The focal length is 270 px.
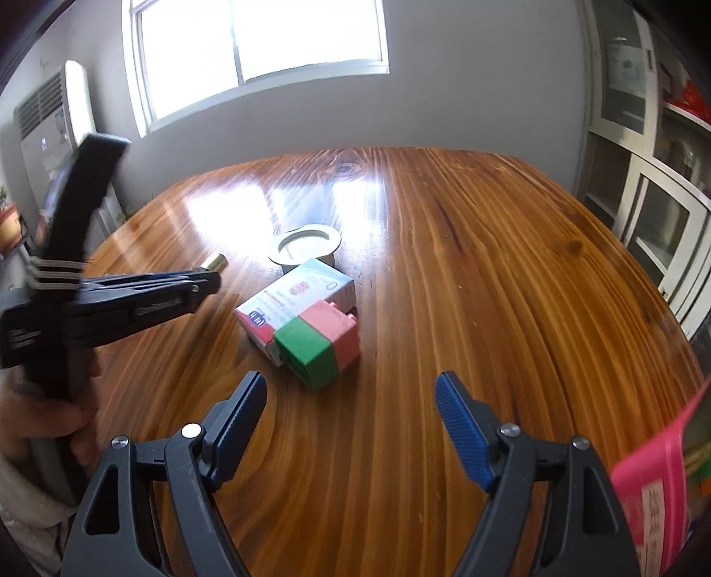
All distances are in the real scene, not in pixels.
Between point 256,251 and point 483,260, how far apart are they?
0.228 m

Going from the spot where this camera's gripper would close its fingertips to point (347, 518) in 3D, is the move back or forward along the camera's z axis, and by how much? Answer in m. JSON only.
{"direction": "back", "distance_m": 0.027}

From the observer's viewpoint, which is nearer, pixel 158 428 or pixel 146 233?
pixel 158 428

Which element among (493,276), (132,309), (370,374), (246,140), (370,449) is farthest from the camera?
(246,140)

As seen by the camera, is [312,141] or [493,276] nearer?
[493,276]

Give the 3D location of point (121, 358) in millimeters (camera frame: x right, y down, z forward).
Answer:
(-211, 51, 183)

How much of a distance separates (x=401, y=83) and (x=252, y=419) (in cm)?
120.6

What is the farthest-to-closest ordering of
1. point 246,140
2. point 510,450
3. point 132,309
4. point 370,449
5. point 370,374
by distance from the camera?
point 246,140
point 370,374
point 370,449
point 132,309
point 510,450

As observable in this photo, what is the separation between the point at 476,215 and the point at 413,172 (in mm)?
177

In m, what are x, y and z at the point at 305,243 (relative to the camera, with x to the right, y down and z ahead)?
(-0.040, -0.055, 0.242)

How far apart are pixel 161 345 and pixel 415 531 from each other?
8.96 inches

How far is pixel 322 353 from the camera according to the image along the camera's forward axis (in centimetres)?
14.0

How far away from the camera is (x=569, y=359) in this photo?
0.477 feet

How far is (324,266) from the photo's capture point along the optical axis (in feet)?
0.654

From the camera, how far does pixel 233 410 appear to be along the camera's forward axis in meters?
0.082

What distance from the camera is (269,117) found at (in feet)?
3.173

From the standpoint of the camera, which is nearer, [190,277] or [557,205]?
[190,277]

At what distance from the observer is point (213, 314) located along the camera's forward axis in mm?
214

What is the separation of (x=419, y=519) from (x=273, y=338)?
0.126 metres

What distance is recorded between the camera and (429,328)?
183 millimetres

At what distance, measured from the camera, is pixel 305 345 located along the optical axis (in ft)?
0.468

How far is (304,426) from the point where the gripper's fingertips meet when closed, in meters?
0.043

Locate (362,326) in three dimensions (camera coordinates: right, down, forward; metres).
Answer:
(0.008, 0.016, 0.190)

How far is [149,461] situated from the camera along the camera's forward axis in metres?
0.055

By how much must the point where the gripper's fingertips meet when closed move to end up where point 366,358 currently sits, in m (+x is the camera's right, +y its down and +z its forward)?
(0.009, -0.002, 0.041)

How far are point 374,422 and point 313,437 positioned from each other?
34 millimetres

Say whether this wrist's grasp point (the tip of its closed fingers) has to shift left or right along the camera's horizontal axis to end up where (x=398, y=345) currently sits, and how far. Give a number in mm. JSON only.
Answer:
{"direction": "right", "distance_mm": 31}
